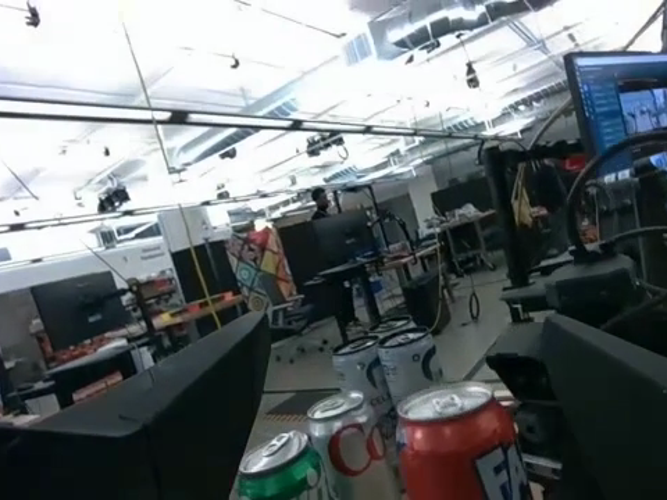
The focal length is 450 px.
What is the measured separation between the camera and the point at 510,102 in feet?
16.320

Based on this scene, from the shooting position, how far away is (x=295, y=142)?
17.346ft

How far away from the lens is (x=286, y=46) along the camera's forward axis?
3890 millimetres

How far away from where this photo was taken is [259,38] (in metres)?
3.698

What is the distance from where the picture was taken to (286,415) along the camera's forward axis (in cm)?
343.5

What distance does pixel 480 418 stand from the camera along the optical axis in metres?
0.216

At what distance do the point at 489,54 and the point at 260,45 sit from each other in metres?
2.663

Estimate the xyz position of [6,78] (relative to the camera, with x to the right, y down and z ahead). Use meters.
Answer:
(-2.253, -1.186, 3.269)

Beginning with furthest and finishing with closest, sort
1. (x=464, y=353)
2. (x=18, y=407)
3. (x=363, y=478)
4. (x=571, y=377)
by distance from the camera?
(x=464, y=353) → (x=18, y=407) → (x=363, y=478) → (x=571, y=377)

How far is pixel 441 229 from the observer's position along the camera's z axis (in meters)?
5.003

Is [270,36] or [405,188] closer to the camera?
[270,36]

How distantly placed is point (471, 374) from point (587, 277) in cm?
307.1

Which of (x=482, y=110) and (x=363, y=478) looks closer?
(x=363, y=478)

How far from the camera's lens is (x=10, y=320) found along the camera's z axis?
3.723 m

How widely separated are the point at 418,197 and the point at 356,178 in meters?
0.775

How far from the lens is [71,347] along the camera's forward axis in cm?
283.9

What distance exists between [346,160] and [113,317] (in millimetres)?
3074

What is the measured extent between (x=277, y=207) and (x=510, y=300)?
4.326m

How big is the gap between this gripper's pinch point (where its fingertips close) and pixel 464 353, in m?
3.681

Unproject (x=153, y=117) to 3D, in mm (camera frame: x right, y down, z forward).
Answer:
(-1185, -879, 3072)

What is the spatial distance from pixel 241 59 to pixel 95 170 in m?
2.172

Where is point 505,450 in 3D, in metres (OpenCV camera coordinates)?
(0.083, 0.097, 0.210)

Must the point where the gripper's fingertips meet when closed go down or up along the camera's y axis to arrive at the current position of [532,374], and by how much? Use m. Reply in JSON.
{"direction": "down", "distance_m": 0.061}

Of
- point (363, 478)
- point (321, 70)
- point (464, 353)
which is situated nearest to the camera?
point (363, 478)

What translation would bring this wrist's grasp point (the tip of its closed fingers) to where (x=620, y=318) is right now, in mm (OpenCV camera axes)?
(176, 27, 181)

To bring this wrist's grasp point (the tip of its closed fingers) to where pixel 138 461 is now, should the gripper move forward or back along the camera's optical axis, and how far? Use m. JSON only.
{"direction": "back", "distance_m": 0.051}

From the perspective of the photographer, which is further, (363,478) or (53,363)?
(53,363)
